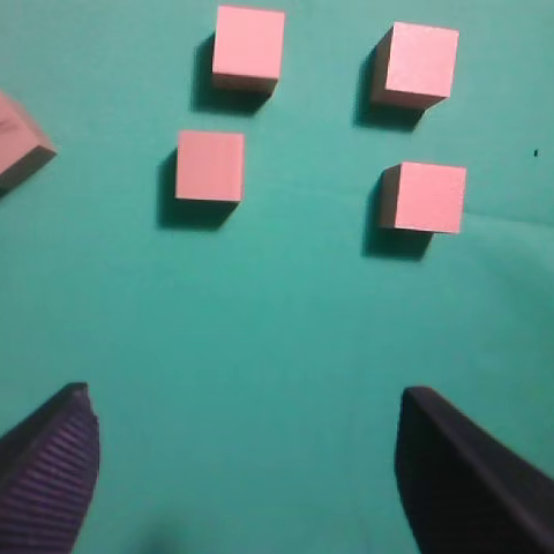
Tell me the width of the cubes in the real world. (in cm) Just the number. 3.0
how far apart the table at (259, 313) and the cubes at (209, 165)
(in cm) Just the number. 8.0
